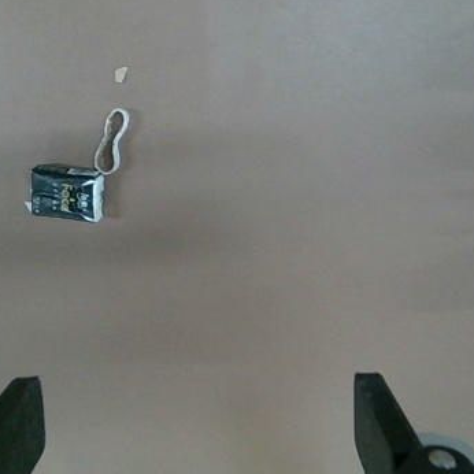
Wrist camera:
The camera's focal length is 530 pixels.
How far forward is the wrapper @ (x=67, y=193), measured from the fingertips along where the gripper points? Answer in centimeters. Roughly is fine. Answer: 40cm
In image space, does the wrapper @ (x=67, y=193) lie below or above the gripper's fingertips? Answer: above
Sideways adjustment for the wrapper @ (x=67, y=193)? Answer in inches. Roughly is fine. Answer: 6in to the left
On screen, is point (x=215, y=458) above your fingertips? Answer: no
